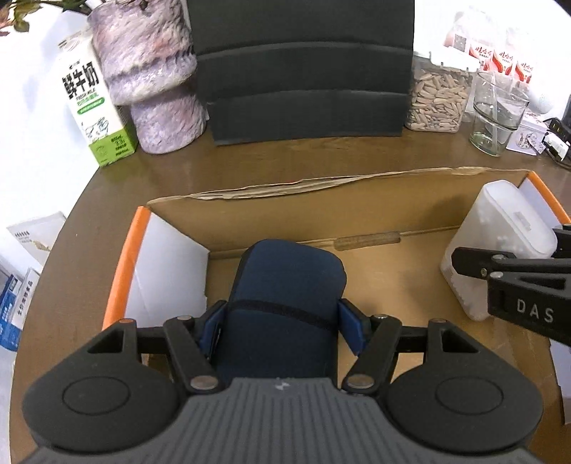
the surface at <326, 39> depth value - 23.9 cm
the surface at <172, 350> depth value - 7.3 cm
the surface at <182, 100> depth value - 31.3 cm
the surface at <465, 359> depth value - 5.8 cm
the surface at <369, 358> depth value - 7.1 cm
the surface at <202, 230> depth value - 20.3 cm
